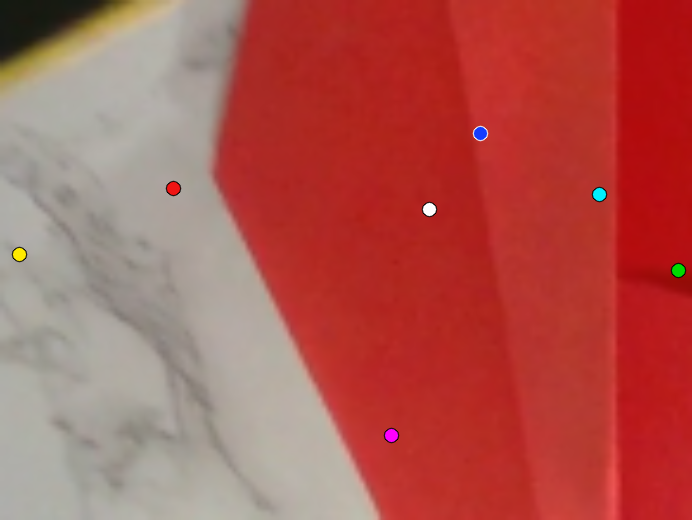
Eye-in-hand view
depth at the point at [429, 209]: 14.8 cm
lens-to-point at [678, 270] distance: 12.7 cm
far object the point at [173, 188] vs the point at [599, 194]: The point at [173, 188]
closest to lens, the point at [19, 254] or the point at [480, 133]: The point at [480, 133]
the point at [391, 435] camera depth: 15.2 cm
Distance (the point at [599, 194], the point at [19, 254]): 11.9 cm
